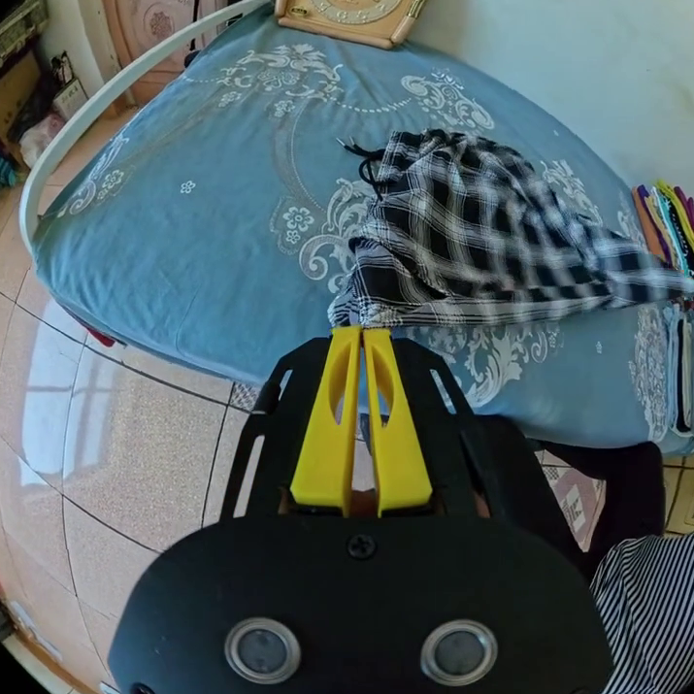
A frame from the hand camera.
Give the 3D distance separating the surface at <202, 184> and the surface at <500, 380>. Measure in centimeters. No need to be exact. 49 centimetres
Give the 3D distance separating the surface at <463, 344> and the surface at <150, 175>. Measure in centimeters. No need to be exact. 52 centimetres
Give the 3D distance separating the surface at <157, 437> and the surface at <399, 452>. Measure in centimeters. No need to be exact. 97 centimetres
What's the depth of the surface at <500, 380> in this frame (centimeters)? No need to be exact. 33 centimetres
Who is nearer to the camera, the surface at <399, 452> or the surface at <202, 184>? the surface at <399, 452>
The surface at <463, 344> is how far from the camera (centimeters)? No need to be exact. 33 centimetres
